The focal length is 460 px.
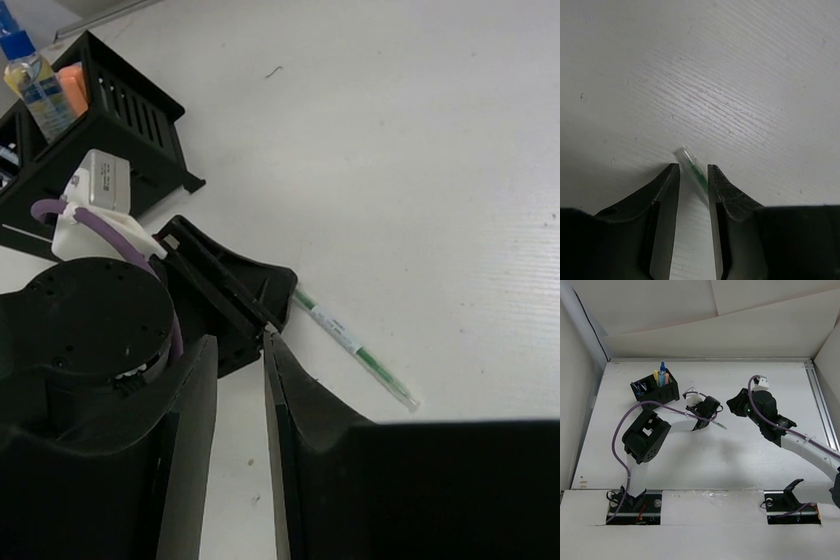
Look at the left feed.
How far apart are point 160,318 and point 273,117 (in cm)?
30.5

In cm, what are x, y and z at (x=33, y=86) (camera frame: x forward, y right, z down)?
(36.0, -19.9, -15.6)

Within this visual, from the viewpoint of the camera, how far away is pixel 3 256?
2.021 feet

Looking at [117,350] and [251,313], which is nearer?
[117,350]

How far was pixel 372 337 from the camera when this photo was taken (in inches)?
13.04

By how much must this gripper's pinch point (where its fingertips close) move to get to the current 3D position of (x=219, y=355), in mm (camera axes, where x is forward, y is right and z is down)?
(140, -26, 27)

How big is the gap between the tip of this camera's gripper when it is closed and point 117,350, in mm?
48

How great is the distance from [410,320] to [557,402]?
9.7cm

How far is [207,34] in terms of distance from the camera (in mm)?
507

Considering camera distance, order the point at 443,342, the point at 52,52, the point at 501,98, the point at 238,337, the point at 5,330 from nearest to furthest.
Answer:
the point at 5,330 → the point at 238,337 → the point at 443,342 → the point at 501,98 → the point at 52,52

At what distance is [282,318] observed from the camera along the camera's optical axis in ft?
1.040

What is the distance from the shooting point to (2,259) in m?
0.615

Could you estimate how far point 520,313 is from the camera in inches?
11.37

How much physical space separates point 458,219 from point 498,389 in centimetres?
11.4

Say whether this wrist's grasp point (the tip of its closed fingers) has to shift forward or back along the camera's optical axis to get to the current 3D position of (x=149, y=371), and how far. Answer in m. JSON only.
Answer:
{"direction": "forward", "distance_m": 0.019}

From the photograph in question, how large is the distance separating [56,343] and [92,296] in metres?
0.023

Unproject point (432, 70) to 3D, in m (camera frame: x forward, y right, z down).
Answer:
(0.359, 0.117, -0.161)

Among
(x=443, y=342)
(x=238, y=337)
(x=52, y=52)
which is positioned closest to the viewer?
(x=238, y=337)

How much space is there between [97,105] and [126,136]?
34 millimetres

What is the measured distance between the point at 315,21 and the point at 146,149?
0.658ft

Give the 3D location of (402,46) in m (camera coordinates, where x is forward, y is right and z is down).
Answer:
(0.378, 0.099, -0.189)

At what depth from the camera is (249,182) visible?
1.390ft

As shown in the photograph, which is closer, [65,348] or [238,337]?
[65,348]

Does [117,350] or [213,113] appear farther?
[213,113]

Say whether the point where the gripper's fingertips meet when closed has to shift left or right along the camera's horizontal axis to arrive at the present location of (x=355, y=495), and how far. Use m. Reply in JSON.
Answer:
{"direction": "right", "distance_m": 0.020}

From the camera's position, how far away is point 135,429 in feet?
0.238

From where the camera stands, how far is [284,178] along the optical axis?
0.405m
